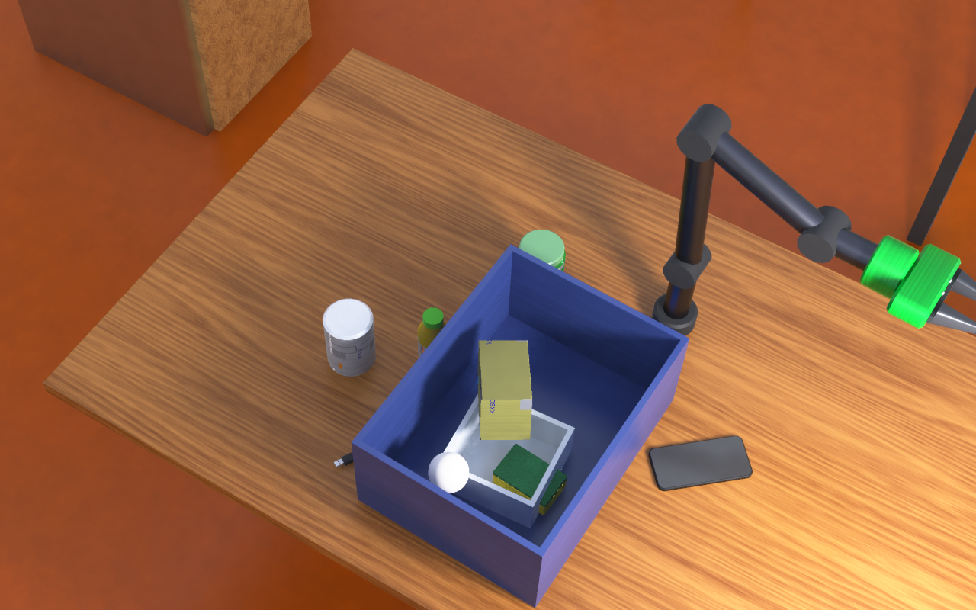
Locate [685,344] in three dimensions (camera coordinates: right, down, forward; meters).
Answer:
(0.280, 0.056, 1.952)

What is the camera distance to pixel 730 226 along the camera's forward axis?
2288 mm

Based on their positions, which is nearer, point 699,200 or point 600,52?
point 699,200

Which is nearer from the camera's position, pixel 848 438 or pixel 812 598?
pixel 812 598

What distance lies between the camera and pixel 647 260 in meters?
2.244

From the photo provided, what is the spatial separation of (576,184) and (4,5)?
1882 millimetres

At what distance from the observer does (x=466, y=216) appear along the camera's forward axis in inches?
90.01

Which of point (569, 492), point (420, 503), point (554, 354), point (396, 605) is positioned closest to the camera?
point (420, 503)

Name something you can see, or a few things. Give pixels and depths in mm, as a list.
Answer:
- can (349, 337): 2015 mm
- sponge (528, 476): 1972 mm

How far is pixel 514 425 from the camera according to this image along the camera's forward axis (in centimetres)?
191.7

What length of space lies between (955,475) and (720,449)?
0.347 metres

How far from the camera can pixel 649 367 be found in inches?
80.83

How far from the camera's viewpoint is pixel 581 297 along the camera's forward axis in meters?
2.021

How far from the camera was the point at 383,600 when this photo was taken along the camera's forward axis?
103.19 inches

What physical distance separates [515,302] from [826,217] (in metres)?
0.523

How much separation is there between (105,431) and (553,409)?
114.7 centimetres

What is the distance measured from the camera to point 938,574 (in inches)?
76.58

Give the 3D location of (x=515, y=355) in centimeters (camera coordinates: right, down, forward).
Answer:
(3.9, 7.2, 195.4)
